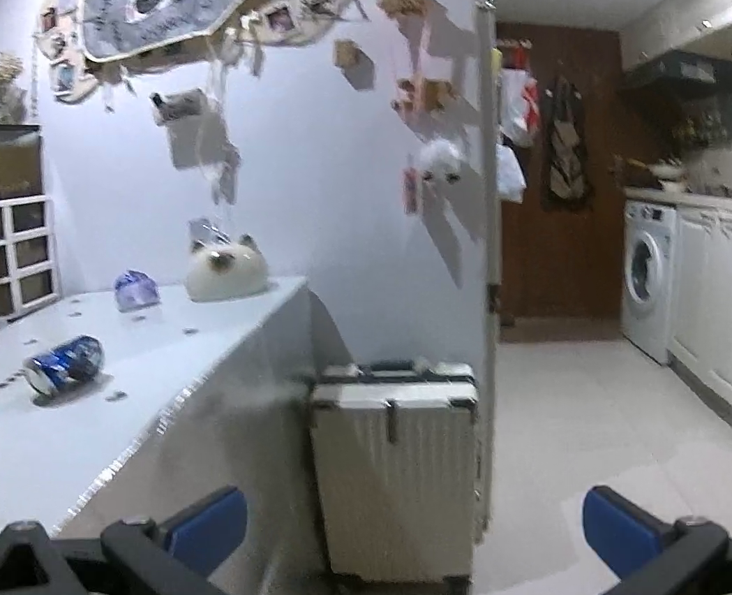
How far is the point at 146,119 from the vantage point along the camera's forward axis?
116.4cm

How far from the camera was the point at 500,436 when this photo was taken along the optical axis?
188.1 centimetres

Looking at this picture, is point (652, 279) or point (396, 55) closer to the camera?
point (396, 55)

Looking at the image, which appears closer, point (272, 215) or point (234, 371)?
point (234, 371)

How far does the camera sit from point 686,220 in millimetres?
2077

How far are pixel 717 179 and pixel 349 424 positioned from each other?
2.682 m

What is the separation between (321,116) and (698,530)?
114.5 cm

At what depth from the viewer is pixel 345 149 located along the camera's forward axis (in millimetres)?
1125

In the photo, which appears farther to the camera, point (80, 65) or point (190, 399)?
point (80, 65)

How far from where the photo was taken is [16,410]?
1.753ft

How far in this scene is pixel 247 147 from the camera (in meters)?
1.153

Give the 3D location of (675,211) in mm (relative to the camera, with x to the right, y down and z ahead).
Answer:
(1474, -458, 2180)

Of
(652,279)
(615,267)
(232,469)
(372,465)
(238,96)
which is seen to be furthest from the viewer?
(615,267)

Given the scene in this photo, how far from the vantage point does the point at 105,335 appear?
84.3cm

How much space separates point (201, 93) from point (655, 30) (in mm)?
2477

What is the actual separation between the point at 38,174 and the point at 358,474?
1155 millimetres

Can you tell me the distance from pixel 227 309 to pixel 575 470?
129.1cm

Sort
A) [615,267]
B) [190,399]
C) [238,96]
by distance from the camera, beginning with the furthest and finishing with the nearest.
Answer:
[615,267], [238,96], [190,399]

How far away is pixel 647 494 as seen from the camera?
138.4 cm

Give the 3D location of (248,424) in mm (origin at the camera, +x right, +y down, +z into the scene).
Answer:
(-176, 183, 738)

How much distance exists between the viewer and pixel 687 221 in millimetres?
2061

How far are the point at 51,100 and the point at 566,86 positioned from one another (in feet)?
9.240

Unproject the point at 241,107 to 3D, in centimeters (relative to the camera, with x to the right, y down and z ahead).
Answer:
(-29.4, -44.5, 113.2)
